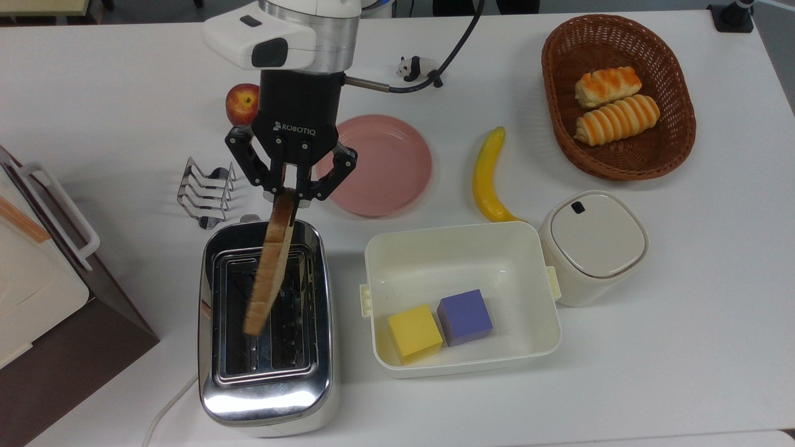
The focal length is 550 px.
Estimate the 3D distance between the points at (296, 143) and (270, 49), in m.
0.117
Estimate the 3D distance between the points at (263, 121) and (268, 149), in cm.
2.8
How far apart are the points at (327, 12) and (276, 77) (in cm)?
7.4
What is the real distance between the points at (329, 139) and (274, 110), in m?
0.062
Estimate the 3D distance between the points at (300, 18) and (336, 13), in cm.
3.1
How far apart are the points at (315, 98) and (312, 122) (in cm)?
2.3
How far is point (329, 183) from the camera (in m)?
0.560
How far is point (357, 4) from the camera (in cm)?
46.6
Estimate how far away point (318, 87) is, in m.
0.486
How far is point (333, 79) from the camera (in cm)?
49.9
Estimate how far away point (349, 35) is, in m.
0.474
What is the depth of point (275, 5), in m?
0.446
